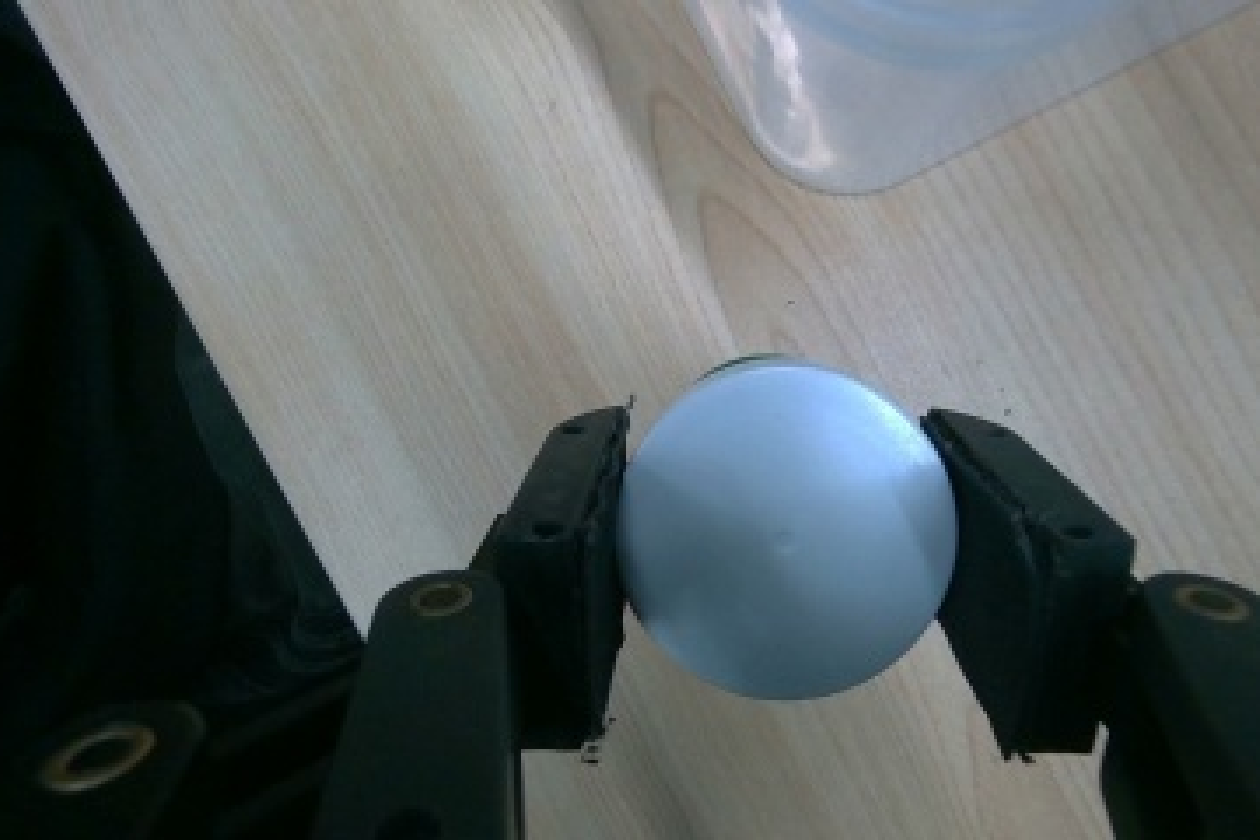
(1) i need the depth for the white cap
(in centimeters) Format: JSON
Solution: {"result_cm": 8.2}
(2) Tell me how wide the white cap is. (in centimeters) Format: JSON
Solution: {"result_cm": 3.6}
